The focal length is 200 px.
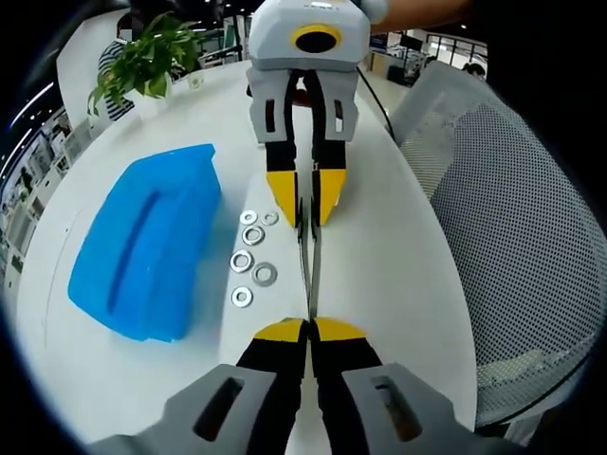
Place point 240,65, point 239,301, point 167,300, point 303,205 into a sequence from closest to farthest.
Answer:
point 167,300 < point 239,301 < point 303,205 < point 240,65

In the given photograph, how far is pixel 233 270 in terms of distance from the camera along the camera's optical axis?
144 mm

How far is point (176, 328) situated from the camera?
4.05 inches

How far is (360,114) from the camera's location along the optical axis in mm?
324

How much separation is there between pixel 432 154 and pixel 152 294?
14.19 inches

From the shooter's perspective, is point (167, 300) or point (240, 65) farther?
point (240, 65)

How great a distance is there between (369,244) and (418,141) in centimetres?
22.6

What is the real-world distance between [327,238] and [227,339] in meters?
0.11

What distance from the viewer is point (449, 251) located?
154mm

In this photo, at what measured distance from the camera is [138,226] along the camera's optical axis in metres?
0.16

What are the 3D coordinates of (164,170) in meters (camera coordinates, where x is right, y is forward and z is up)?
(-0.155, 0.170, 0.063)

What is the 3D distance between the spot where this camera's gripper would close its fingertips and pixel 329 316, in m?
0.01

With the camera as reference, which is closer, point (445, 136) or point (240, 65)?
point (445, 136)

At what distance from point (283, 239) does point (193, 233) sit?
73 millimetres

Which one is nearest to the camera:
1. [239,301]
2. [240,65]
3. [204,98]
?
[239,301]

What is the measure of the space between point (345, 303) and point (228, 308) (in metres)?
0.08

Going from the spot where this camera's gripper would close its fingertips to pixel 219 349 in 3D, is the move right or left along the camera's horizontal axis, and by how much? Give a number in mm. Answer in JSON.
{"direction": "left", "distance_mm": 63}

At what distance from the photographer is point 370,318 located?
4.88 inches

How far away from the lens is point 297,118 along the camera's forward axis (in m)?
0.30

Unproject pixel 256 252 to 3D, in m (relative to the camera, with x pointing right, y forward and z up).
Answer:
(-0.040, 0.154, -0.019)

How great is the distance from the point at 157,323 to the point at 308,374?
3.84 inches

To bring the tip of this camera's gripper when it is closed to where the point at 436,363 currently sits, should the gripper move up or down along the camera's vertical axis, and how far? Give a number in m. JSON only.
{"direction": "down", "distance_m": 0.040}

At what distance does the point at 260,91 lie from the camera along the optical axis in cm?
11.9

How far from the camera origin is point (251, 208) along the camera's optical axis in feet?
0.60

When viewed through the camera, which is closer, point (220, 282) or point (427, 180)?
point (220, 282)

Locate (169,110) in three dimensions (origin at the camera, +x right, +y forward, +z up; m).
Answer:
(-0.421, 0.423, 0.359)

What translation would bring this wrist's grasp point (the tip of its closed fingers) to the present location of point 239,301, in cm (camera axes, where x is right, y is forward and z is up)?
(-5.1, 1.4, 0.6)
